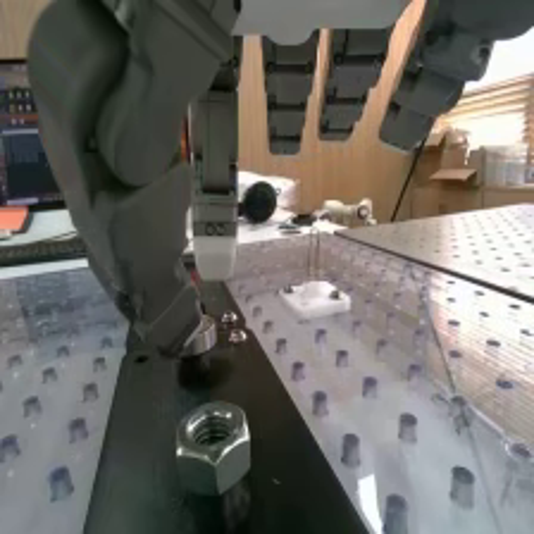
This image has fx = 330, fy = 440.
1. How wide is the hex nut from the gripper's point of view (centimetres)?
approx. 1.8 centimetres
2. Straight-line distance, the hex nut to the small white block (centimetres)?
approx. 14.8 centimetres
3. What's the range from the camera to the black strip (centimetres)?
approx. 10.9 centimetres
